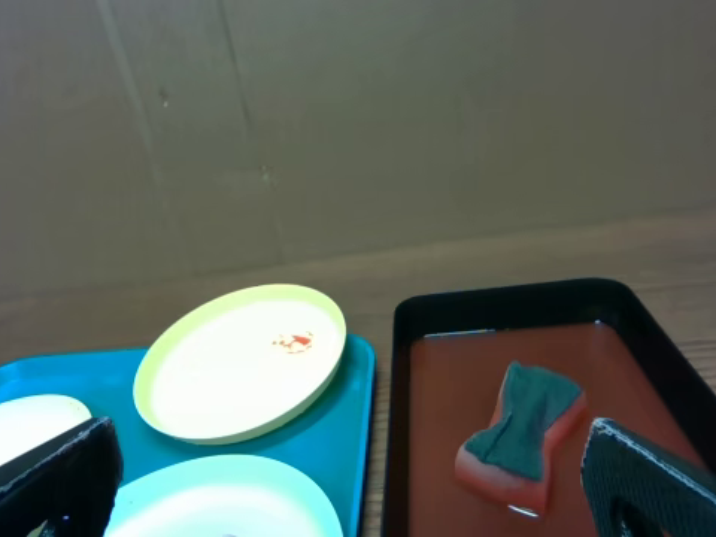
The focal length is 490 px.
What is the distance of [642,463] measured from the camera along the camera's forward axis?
79 mm

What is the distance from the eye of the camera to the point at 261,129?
590mm

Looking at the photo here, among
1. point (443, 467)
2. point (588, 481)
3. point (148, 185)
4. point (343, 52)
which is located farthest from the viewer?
point (148, 185)

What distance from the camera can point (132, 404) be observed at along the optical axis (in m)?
0.42

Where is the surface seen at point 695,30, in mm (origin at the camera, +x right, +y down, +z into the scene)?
(359, -253, 515)

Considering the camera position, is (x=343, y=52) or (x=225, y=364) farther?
(x=343, y=52)

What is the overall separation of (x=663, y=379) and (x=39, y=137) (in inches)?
28.44

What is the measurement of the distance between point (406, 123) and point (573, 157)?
0.20 meters

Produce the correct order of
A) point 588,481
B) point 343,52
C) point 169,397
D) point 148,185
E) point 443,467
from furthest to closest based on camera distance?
1. point 148,185
2. point 343,52
3. point 169,397
4. point 443,467
5. point 588,481

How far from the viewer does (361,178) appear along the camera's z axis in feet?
2.00

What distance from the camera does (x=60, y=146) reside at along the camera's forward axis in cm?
61.6

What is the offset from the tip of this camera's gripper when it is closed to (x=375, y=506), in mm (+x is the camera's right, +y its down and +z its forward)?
(12, 110, 199)

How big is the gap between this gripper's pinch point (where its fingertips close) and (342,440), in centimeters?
26.4

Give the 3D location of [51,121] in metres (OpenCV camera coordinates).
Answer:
(-0.390, -0.187, 0.603)

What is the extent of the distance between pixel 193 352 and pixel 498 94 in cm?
43.4

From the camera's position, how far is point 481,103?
56.1 centimetres

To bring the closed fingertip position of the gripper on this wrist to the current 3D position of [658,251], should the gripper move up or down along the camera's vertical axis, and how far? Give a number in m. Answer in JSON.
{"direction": "up", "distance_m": 0.053}

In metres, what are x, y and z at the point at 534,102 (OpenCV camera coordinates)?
(0.203, -0.191, 0.556)

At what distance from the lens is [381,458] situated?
12.78 inches

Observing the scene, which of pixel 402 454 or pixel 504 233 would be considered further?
pixel 504 233

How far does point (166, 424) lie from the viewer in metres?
0.37

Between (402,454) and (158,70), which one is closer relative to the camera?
(402,454)

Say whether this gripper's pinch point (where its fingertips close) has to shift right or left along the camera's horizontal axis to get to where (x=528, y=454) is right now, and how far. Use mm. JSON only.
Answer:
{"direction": "right", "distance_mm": 99}

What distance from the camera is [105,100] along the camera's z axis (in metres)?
0.59

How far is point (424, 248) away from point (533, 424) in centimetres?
35.4

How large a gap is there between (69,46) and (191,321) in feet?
1.23

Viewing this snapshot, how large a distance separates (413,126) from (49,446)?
550mm
